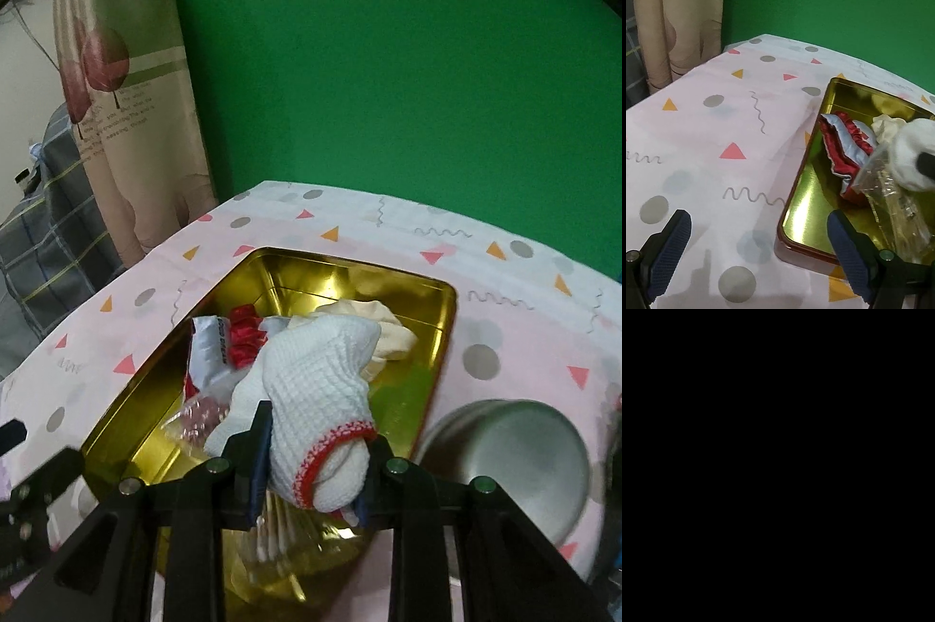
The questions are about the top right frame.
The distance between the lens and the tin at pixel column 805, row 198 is 20 cm.
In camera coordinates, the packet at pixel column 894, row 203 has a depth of 17 cm.
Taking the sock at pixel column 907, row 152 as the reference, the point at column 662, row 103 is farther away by 13 cm.
